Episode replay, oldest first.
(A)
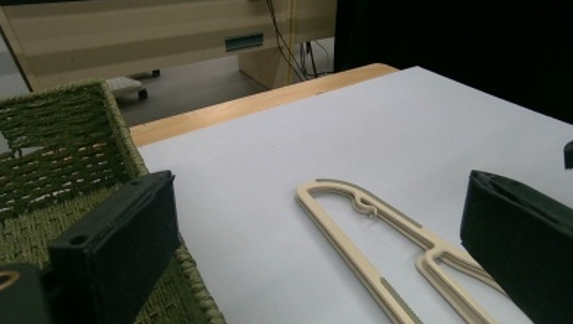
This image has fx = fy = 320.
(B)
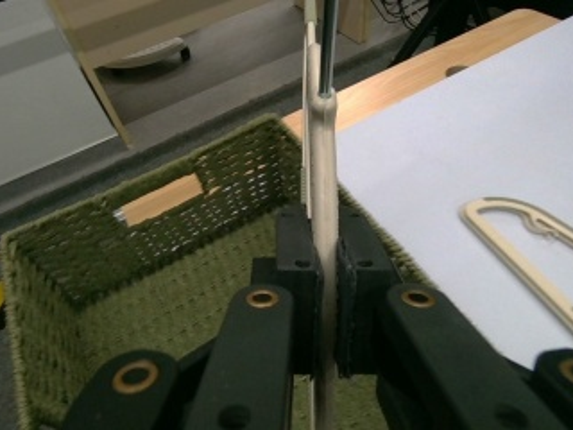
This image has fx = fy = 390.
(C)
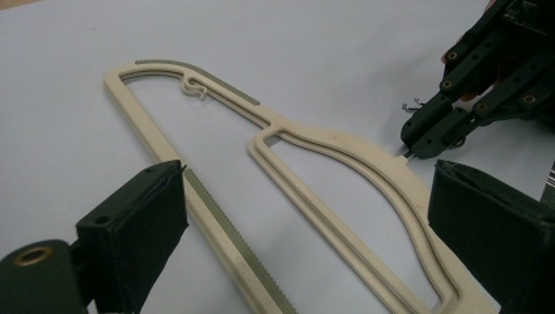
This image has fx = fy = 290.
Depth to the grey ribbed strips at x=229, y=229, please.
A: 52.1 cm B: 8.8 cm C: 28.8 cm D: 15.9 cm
D
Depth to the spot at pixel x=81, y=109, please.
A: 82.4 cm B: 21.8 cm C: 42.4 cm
B
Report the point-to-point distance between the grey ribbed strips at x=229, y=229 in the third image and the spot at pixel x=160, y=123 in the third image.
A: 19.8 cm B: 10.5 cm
B
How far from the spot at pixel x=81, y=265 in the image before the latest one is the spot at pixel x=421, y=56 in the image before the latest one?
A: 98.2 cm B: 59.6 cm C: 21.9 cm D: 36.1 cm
B
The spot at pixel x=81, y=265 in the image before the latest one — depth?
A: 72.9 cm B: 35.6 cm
B
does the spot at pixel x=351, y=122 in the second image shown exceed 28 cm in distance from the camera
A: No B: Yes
B
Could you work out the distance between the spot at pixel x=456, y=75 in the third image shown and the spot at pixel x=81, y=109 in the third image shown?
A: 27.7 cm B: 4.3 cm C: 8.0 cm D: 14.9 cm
A
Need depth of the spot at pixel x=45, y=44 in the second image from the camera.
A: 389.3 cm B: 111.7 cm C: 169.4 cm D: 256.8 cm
B
